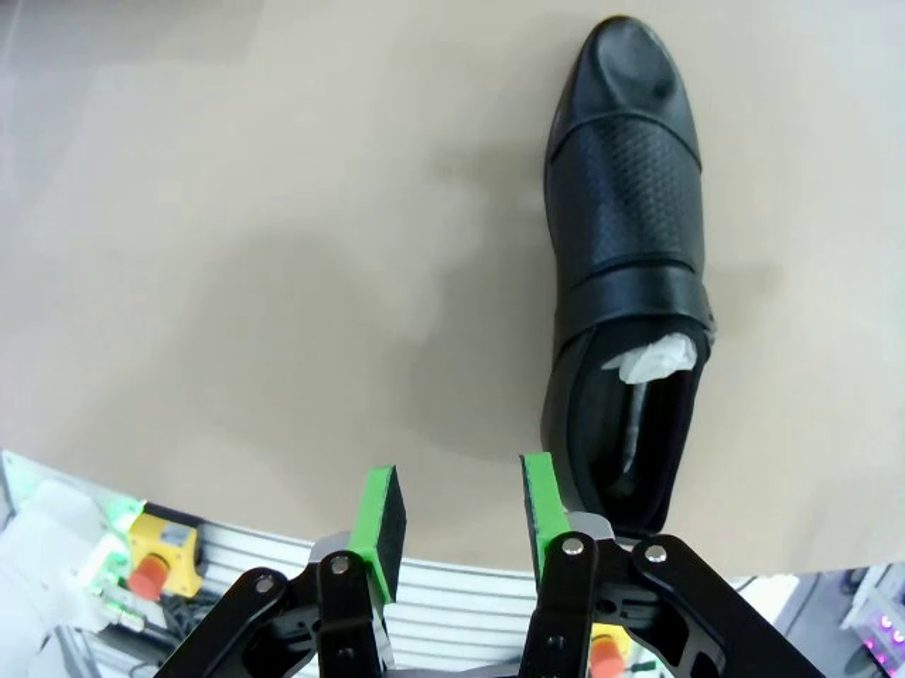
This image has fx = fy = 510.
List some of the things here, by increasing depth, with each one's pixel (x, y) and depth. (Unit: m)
- white crumpled paper: [672, 353]; 0.208 m
- black leather shoe: [622, 191]; 0.219 m

